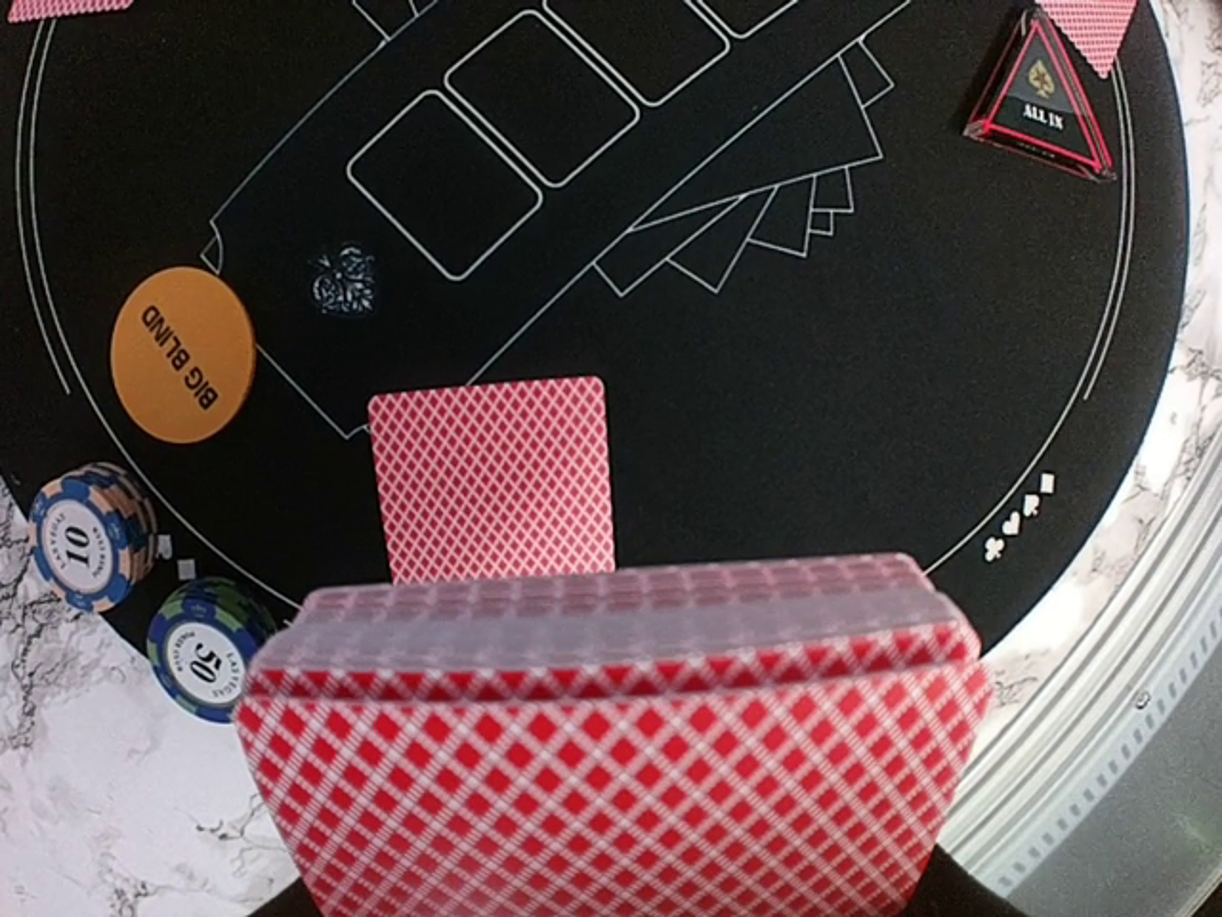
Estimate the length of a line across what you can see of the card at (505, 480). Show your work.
Physical span: about 6.3 cm
Edges: (378, 490), (609, 473)
Apparent span = sqrt((609 - 378)^2 + (490 - 473)^2) = 232 px
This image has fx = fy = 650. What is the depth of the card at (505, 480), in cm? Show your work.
Depth = focal length * physical span / apparent span = 650 * 6.3 / 232 = 17.7 cm
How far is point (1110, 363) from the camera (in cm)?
19.3
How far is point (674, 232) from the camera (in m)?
0.164
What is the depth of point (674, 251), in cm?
16.5
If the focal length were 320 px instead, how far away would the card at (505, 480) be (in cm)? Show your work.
Depth = focal length * physical span / apparent span = 320 * 6.3 / 232 = 8.7 cm
